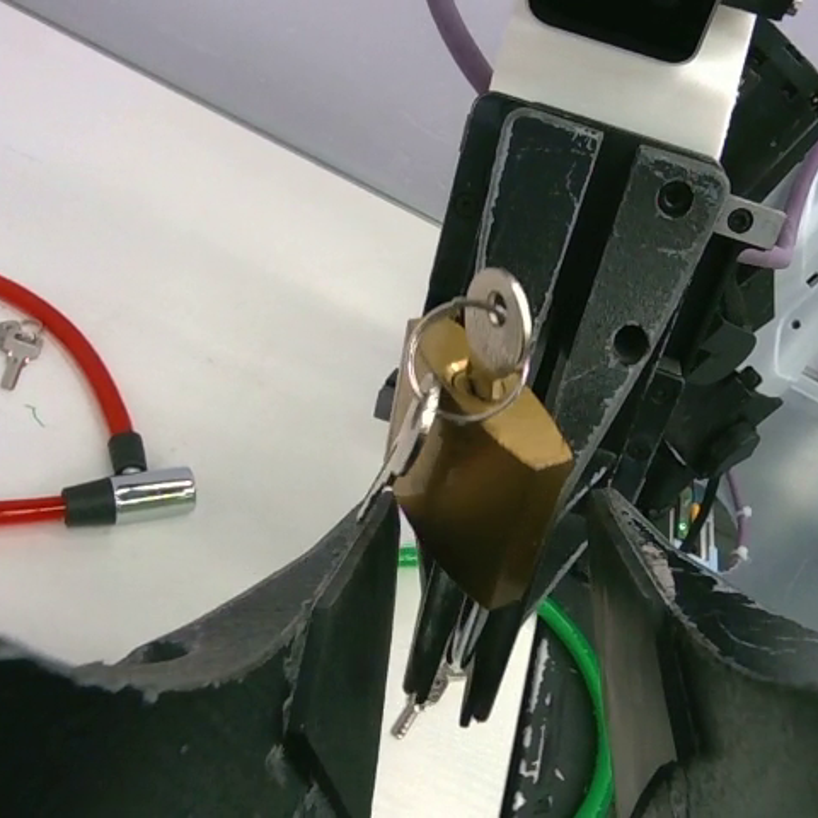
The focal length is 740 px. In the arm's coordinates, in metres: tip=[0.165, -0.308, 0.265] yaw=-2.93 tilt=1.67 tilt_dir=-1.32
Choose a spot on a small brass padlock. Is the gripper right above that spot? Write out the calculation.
Small brass padlock: pixel (479, 486)
Going straight down, the gripper lands: below the image
Gap right in the image ≈ -0.012 m
Gap up in the image ≈ -0.018 m (measured in the arm's xy plane; from this camera angle, the point appears above the landing spot)
Image right, in the arm's axes = (cos(yaw), sin(yaw)) = (cos(-2.93), sin(-2.93)) = (-0.978, -0.210)
Image up, in the arm's axes = (-sin(yaw), cos(yaw)) = (0.210, -0.978)
Move = gap right × image right + gap up × image up = -0.012 × (-0.978, -0.210) + (-0.018) × (0.210, -0.978) = (0.008, 0.020) m
Target = tip + move = (0.165, -0.308) + (0.008, 0.020) = (0.173, -0.288) m
Length of the move = √(0.008² + 0.020²) = 0.022 m
Lined up (within 0.02 m)? 0.022 ≥ 0.02, so no
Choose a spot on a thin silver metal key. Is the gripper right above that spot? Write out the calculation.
Thin silver metal key: pixel (420, 416)
Going straight down, the gripper lands: below the image
Gap right in the image ≈ -0.024 m
Gap up in the image ≈ -0.010 m (measured in the arm's xy plane; from this camera angle, the point appears above the landing spot)
Image right, in the arm's axes = (cos(yaw), sin(yaw)) = (cos(-2.93), sin(-2.93)) = (-0.978, -0.210)
Image up, in the arm's axes = (-sin(yaw), cos(yaw)) = (0.210, -0.978)
Move = gap right × image right + gap up × image up = -0.024 × (-0.978, -0.210) + (-0.010) × (0.210, -0.978) = (0.021, 0.015) m
Target = tip + move = (0.165, -0.308) + (0.021, 0.015) = (0.186, -0.293) m
Length of the move = √(0.021² + 0.015²) = 0.026 m
Lined up (within 0.02 m)? 0.026 ≥ 0.02, so no
